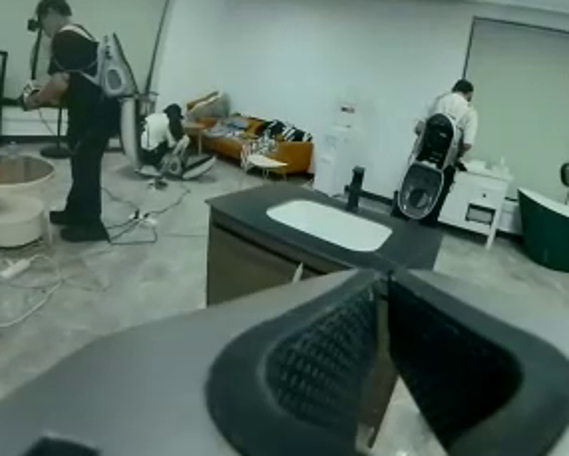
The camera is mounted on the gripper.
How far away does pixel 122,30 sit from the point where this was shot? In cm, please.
roughly 377.1 cm
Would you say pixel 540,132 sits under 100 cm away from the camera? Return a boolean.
false
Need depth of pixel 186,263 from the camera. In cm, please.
roughly 215.8 cm
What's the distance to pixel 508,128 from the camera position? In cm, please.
roughly 266.2 cm
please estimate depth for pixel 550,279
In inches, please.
roughly 86.1 in
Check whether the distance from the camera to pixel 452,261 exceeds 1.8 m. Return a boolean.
true
